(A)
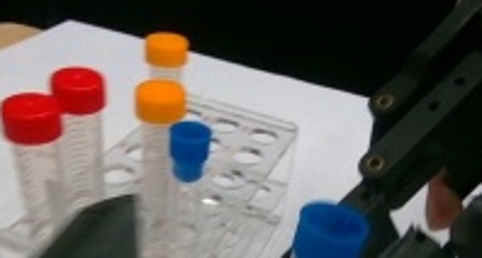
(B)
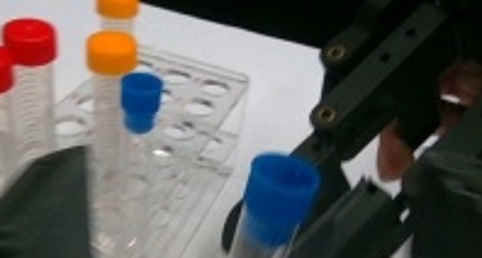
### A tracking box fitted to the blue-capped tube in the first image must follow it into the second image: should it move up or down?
up

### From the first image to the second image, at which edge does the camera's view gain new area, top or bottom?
bottom

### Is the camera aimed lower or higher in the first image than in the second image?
higher

